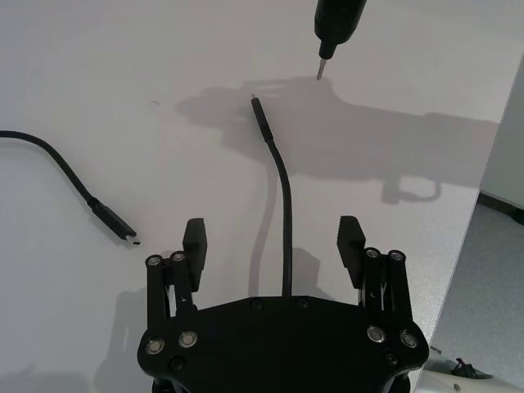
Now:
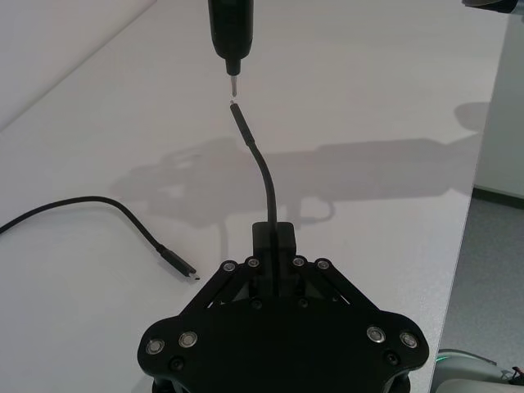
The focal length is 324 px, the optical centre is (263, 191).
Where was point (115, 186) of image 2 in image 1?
[49, 120]
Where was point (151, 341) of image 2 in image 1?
on the gripper
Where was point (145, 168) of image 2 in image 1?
[90, 102]
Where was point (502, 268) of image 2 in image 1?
[465, 256]
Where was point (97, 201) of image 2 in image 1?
[19, 139]
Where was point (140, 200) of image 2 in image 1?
[77, 140]
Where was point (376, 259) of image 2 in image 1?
hidden
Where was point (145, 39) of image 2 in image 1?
out of view
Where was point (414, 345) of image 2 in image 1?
on the gripper
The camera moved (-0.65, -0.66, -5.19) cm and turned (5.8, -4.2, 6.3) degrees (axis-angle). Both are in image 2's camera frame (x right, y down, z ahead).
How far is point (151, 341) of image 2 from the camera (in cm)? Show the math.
Same point in image 1: it moves with the camera, so can't triangulate
Estimated depth ~ 9.9 cm
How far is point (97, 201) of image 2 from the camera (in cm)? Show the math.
Same point in image 1: (19, 139)
Lens distortion: small
With the camera's turn undone = (19, 139) rotated by (-5.8, 4.2, -6.3) degrees = (54, 198)
Disparity in x = 54 - 97 = -43 px
Pixels from centre = 54 - 263 = -209 px
Depth = (focal length * move right - pixels from centre * move ahead) / disparity = (324 * (-0.65) - (-209) * (-5.19)) / (-43) = (-210.6 - 1084.71) / (-43) = -1295.31 / (-43) = 30.1 cm
